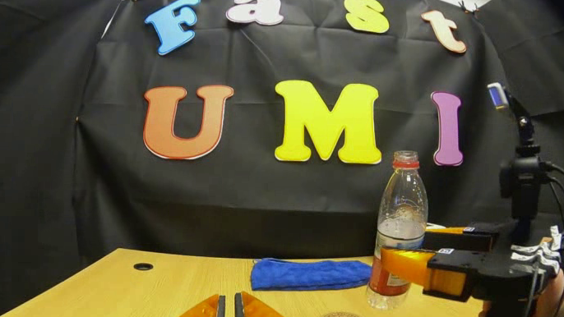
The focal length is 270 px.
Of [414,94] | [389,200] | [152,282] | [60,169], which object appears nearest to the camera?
[389,200]

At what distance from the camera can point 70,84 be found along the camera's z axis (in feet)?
2.313

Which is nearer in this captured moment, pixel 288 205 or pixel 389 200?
pixel 389 200

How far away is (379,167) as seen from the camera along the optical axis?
79.3 cm

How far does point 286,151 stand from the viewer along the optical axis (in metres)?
0.789

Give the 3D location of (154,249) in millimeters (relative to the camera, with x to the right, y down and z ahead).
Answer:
(-399, 325, 714)

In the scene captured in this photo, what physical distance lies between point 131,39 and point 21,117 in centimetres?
58.7

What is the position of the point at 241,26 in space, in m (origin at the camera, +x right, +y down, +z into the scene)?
(-0.129, -0.589, 0.900)

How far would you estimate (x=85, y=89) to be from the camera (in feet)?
2.574

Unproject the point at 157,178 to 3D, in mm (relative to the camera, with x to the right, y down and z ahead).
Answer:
(-380, 65, 739)

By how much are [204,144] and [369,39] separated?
30.65 inches

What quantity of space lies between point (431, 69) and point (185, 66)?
3.119 feet

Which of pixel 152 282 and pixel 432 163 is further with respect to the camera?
pixel 432 163

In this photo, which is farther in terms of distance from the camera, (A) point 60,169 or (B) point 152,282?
(A) point 60,169

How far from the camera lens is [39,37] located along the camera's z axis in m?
0.530

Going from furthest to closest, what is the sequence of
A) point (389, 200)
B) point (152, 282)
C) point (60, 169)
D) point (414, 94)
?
point (414, 94) > point (60, 169) > point (152, 282) > point (389, 200)

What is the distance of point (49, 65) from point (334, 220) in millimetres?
1136

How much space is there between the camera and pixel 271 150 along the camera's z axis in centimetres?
78.8

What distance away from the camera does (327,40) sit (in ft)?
2.928

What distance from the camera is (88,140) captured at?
0.745m

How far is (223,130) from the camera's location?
0.799 m

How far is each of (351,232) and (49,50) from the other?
4.127 ft

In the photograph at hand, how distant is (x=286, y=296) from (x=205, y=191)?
1.364 ft
